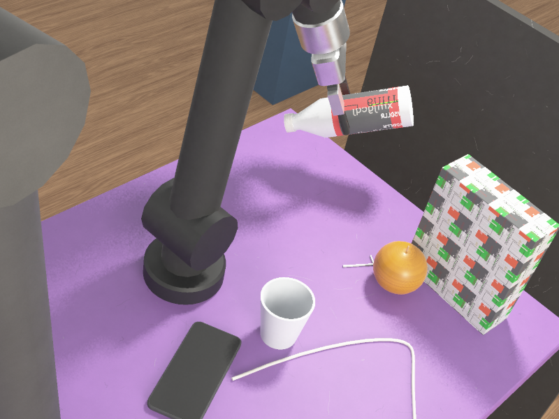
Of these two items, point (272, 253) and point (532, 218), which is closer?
point (532, 218)

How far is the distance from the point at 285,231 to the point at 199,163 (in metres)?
0.30

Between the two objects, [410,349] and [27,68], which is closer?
[27,68]

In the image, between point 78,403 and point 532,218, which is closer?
point 78,403

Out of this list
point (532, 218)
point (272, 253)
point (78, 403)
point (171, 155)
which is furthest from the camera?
point (171, 155)

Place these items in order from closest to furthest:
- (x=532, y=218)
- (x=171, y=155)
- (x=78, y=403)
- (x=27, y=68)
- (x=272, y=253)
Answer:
(x=27, y=68)
(x=78, y=403)
(x=532, y=218)
(x=272, y=253)
(x=171, y=155)

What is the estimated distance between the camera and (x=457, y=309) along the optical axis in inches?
46.67

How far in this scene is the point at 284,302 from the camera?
1.10m

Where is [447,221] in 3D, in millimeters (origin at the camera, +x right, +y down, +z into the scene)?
(238, 17, 1134)

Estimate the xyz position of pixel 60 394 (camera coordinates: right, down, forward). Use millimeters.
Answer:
(-269, 227, 986)

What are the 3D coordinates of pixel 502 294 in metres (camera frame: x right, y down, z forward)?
(0.307, 0.117, 1.103)

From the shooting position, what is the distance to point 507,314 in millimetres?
1182

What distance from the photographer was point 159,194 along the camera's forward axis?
1.06 m

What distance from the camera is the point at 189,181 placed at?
1.00m

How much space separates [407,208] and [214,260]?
1.286 ft

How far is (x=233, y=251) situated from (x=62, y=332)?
279 millimetres

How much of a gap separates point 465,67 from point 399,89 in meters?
0.27

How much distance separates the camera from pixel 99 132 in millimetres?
2565

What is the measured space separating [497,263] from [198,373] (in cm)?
42.7

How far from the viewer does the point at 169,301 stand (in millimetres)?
1108

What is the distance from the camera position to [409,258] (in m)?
1.15

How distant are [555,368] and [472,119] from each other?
1.703 feet

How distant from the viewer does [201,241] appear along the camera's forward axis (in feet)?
3.38
